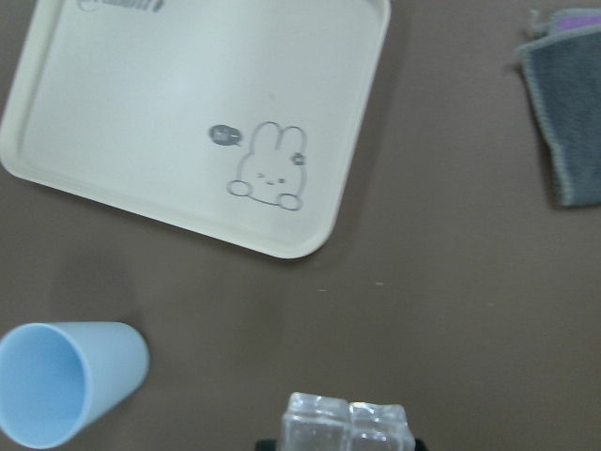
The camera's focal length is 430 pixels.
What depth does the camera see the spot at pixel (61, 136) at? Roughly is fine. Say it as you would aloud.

Thirty-eight centimetres.

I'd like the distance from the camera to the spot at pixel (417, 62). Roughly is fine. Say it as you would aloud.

Thirty-two centimetres.

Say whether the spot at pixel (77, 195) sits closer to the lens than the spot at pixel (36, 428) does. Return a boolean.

False

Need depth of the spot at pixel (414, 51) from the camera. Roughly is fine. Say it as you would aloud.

Thirty-two centimetres.

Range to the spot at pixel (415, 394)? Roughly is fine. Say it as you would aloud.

Thirty centimetres.

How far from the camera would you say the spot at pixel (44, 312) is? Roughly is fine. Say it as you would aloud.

Thirty-seven centimetres.

